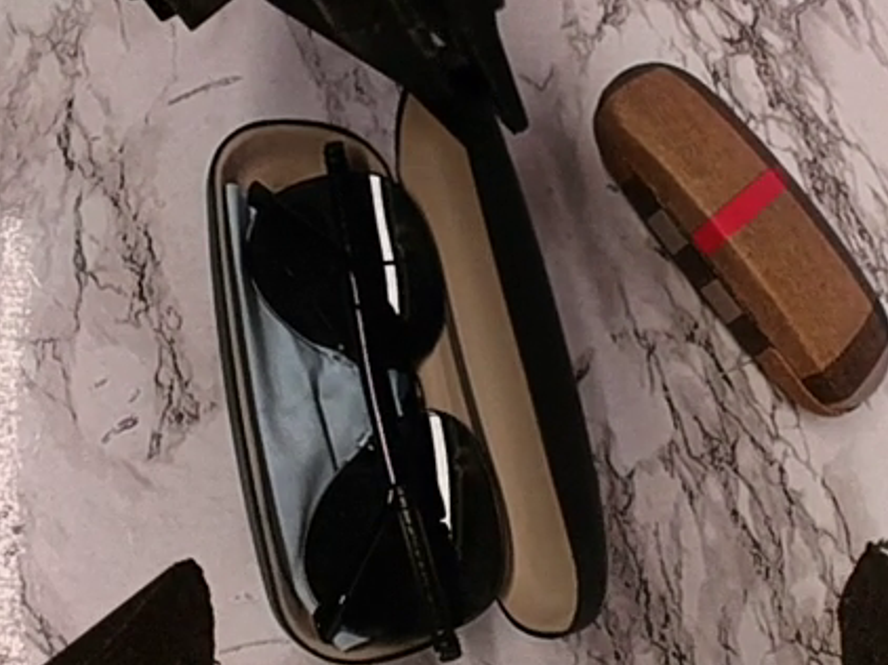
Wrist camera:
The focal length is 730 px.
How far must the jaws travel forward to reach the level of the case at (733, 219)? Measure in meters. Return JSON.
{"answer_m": 0.168}
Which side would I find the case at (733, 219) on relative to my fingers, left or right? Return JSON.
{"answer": "right"}
